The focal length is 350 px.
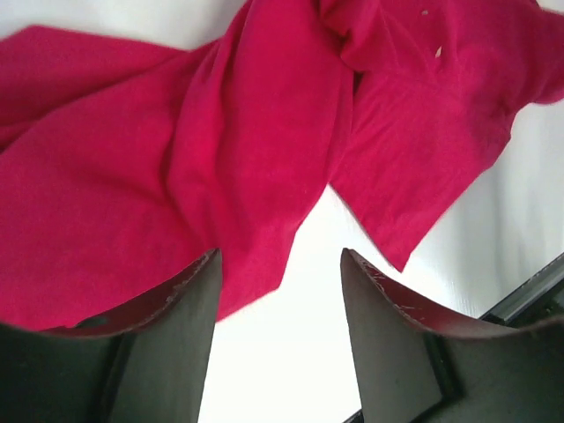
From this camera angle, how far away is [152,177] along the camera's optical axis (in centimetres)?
21.3

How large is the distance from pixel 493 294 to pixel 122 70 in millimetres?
449

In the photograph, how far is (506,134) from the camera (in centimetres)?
34.9

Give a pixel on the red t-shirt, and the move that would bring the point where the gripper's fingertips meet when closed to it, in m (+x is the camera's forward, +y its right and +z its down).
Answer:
(228, 133), offset (0.075, -0.034, -0.068)

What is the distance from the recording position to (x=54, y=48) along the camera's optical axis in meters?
0.179

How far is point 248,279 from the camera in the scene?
248 millimetres

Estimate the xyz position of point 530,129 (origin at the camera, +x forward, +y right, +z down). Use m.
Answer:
(0.375, 0.270, -0.087)

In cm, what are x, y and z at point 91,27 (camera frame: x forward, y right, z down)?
(18.4, -10.3, -9.7)

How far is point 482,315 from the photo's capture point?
0.415m

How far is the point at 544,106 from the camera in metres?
0.375

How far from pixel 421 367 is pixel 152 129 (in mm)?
192

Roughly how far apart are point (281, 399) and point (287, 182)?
0.196 metres

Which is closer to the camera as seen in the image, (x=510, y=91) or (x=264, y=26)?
(x=264, y=26)

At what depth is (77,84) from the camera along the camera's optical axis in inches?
7.34

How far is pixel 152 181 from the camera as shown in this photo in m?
0.213

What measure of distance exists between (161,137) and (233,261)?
0.302 feet

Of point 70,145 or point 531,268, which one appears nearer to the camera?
point 70,145

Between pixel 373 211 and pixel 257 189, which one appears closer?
pixel 257 189
